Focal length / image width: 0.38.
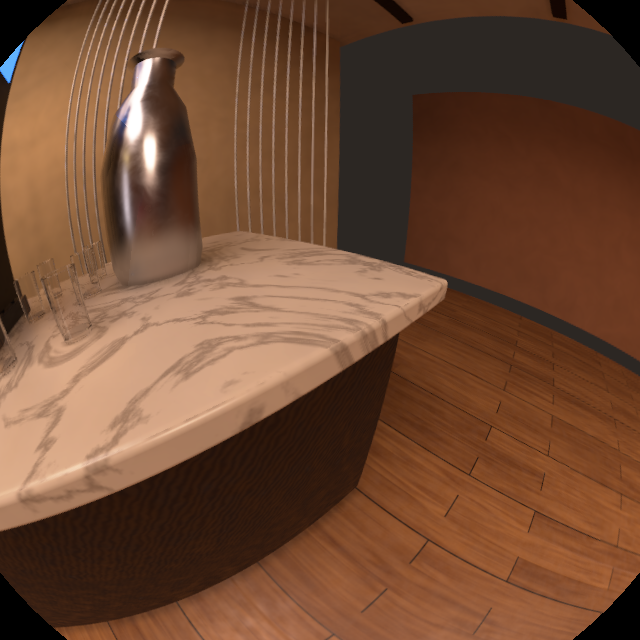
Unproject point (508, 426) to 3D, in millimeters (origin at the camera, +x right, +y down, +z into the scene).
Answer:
(1123, 634, 1064)

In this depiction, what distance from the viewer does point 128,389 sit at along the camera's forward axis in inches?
7.30

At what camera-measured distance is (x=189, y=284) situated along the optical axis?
0.441 m

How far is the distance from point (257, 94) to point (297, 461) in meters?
2.327

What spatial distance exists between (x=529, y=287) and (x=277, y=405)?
3.916 metres

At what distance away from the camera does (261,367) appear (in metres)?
0.231

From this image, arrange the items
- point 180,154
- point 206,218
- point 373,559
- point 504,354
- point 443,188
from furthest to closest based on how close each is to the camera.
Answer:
point 443,188 → point 504,354 → point 206,218 → point 373,559 → point 180,154

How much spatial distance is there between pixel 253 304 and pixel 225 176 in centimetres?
169.2

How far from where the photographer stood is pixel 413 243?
12.727ft

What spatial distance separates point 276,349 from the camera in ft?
0.848

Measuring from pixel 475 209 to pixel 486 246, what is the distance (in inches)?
22.65

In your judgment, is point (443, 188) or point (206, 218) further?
point (443, 188)

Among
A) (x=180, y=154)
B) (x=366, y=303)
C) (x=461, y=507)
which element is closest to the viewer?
(x=366, y=303)

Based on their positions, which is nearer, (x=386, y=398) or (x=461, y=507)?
(x=461, y=507)

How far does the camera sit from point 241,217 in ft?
5.807

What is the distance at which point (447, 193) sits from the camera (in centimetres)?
309.8

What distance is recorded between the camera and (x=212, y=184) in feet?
4.903

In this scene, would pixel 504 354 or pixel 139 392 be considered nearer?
pixel 139 392

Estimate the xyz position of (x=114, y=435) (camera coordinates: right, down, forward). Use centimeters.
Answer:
(-17.0, 9.6, 13.7)

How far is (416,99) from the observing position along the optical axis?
266.9cm

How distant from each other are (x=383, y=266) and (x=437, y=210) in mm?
3653

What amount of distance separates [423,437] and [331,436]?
888 millimetres

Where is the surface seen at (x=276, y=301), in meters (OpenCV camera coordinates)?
(-0.066, -0.028, 0.367)
